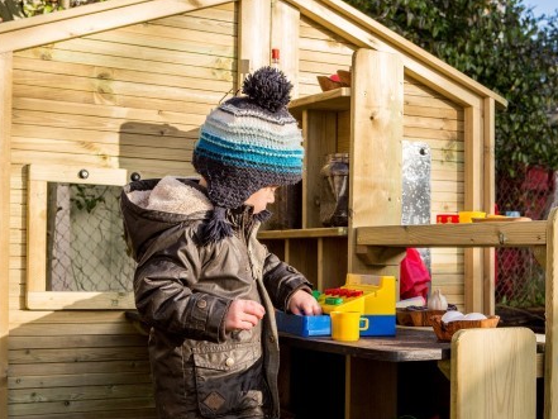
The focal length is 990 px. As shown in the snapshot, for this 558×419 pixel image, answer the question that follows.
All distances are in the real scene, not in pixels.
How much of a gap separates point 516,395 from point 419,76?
244 centimetres

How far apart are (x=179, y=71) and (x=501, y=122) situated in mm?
4415

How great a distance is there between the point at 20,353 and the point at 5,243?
485 mm

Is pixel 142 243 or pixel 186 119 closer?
pixel 142 243

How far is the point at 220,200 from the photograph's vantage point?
10.8 feet

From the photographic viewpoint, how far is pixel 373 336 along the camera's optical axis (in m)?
3.52

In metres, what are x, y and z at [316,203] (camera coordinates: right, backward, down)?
(0.18, -4.62, -0.03)

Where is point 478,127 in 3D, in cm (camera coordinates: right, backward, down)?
(107, -527, -44)

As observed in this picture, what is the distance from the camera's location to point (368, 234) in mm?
3974

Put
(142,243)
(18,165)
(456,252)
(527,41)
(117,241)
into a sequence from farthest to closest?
(527,41)
(117,241)
(456,252)
(18,165)
(142,243)

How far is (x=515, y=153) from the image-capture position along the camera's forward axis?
338 inches

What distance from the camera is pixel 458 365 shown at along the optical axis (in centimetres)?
287

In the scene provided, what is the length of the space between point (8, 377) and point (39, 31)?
1.52 m

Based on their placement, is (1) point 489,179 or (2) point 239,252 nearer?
(2) point 239,252

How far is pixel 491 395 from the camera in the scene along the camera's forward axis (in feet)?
9.68

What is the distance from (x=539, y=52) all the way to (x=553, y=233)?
679cm

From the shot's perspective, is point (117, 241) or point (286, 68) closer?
point (286, 68)

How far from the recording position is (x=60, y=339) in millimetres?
4445

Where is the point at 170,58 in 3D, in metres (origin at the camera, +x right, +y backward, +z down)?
(-0.52, -4.71, -0.72)

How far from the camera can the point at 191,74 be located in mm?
4757

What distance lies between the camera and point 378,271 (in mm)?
4116

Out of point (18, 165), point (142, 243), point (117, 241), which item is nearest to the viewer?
point (142, 243)

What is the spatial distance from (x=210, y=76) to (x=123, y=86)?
43 cm
